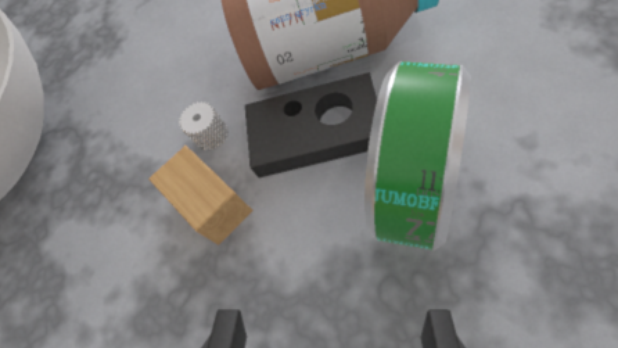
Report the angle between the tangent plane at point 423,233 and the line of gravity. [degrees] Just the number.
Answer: 14
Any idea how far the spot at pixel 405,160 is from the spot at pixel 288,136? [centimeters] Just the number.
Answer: 10.9
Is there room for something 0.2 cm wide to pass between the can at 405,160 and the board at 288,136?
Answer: Yep
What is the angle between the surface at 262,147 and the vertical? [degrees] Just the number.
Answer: 90
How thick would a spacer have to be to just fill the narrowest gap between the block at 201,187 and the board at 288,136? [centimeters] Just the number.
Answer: 1.7
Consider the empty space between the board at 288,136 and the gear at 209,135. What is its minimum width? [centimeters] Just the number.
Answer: 1.8
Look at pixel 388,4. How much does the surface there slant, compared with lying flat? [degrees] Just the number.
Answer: 66
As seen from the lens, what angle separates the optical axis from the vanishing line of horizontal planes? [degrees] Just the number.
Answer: 60
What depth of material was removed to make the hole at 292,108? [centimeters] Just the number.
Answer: 1.3
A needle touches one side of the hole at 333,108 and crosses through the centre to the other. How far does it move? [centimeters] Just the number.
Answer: 2.4
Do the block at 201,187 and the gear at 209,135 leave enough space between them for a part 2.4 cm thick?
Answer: Nope
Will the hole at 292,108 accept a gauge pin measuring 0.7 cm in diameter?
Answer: Yep
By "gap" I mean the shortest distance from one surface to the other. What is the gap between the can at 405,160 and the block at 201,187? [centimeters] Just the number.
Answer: 7.8
